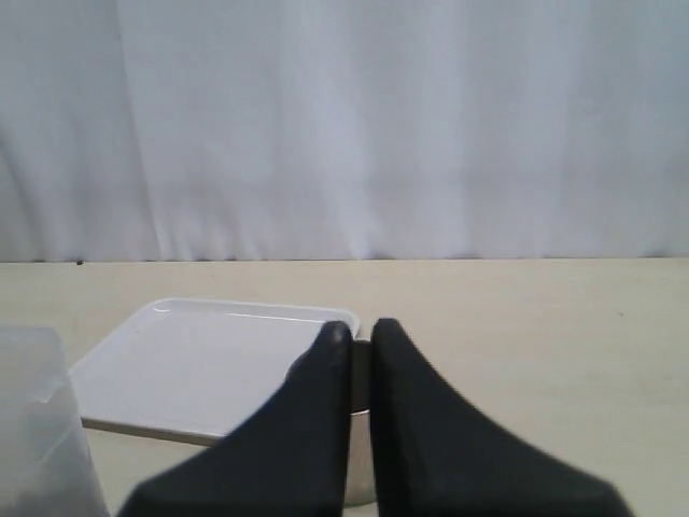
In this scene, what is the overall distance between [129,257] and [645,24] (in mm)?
729

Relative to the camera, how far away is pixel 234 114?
2.224 ft

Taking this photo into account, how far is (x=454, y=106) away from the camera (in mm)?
633

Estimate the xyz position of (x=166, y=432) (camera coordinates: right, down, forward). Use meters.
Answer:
(-0.145, 0.159, 0.438)

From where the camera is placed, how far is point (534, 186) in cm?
66.1

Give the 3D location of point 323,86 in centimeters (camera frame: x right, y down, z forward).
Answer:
(-2.5, -18.4, 64.5)

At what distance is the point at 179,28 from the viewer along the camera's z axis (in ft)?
2.105

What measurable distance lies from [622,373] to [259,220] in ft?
1.550

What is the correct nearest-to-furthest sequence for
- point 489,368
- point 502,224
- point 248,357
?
point 489,368 → point 248,357 → point 502,224

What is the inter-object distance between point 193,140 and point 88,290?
0.802ft

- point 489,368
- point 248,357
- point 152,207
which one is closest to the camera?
point 489,368

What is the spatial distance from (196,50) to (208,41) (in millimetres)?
19

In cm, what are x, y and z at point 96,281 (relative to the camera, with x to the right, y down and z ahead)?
(-34.2, 6.0, 73.9)

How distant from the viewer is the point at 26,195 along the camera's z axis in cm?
78.1

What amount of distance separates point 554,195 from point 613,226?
84mm

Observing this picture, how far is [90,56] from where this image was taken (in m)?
0.676

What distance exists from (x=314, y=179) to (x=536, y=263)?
308 mm

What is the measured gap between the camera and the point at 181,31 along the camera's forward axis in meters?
0.643

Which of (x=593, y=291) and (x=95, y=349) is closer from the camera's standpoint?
(x=95, y=349)

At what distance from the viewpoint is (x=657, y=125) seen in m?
0.609

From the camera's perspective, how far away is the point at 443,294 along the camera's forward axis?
628mm

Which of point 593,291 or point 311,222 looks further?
point 311,222
